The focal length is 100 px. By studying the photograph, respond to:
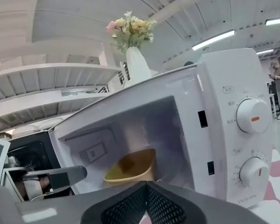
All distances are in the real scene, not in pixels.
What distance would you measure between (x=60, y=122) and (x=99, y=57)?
8.067 feet

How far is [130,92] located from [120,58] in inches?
114.14

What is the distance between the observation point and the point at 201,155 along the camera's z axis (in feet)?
0.416

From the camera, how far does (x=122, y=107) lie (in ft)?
0.530

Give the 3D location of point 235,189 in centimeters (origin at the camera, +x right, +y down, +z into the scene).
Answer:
(13.3, 10.1, 8.2)

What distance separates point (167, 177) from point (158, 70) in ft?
13.240

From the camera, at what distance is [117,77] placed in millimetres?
2079

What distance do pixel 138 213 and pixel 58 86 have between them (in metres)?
1.899

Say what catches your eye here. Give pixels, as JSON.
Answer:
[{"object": "yellow container", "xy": [130, 166]}]

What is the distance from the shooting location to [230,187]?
8.5 centimetres

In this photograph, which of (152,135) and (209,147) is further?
(152,135)

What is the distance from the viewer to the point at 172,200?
56mm

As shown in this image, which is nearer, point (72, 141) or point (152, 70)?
point (72, 141)

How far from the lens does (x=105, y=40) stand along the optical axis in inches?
85.34

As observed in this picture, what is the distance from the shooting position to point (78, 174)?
5.08 inches

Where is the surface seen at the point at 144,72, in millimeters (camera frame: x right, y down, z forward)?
(15, -135, 350)

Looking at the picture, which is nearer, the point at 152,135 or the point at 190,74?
the point at 190,74

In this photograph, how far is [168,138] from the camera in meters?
0.391
